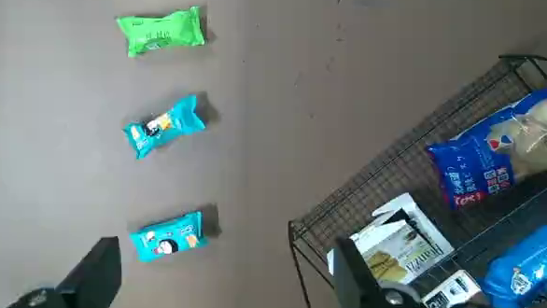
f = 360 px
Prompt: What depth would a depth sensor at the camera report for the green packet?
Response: 52.3 cm

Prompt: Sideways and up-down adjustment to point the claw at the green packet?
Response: left 9.8 cm, then up 13.4 cm

